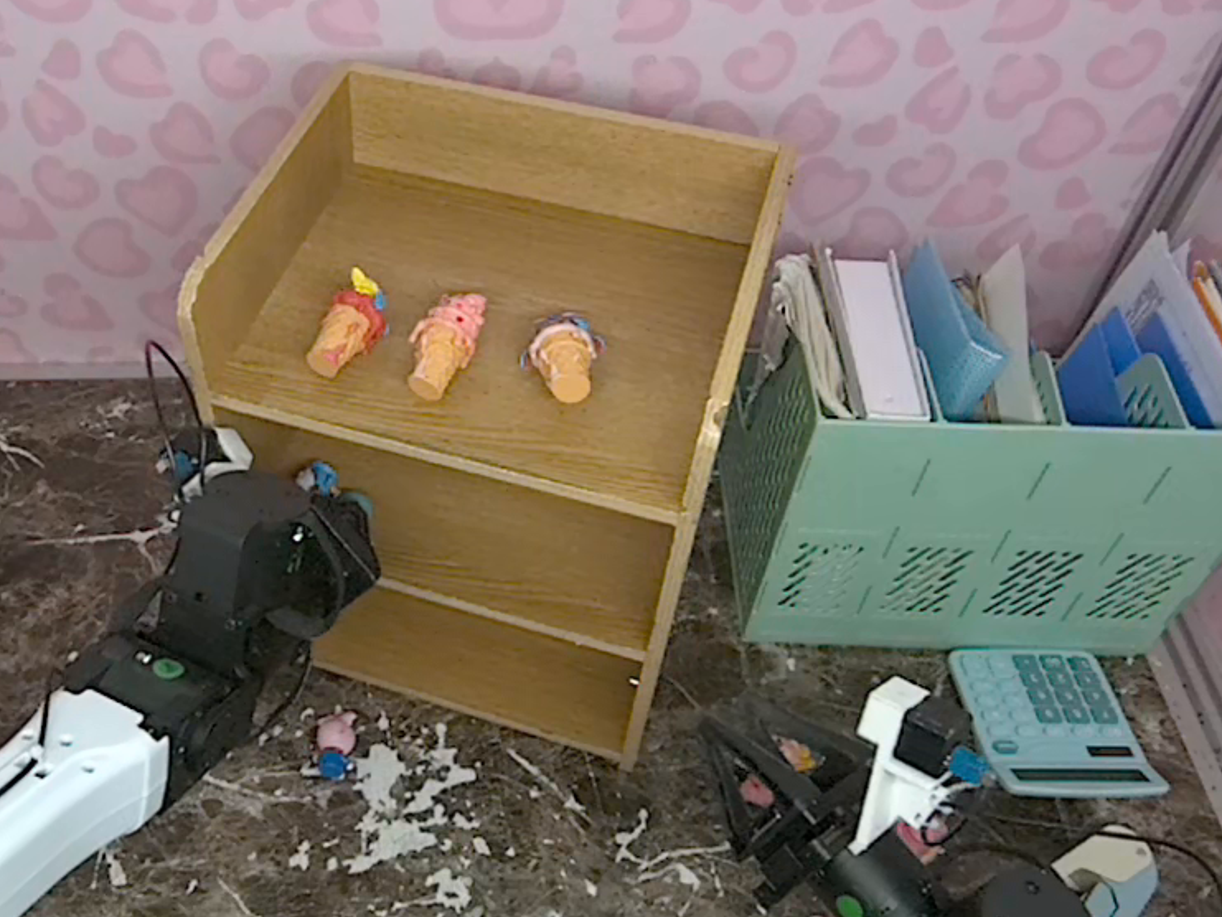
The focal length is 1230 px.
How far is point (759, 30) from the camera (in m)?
1.010
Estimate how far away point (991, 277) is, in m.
0.967
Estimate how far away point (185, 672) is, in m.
0.625
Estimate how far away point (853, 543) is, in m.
0.928
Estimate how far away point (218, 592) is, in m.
0.635
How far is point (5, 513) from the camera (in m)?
1.135
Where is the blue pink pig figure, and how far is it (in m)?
(337, 733), 0.953 m
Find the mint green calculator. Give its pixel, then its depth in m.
(1056, 723), 0.962 m
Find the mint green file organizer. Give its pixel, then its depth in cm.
(848, 530), 90.9 cm
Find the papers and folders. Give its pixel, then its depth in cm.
(899, 335), 88.1 cm
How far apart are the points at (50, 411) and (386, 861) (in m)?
0.570
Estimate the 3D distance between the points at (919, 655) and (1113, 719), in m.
0.147
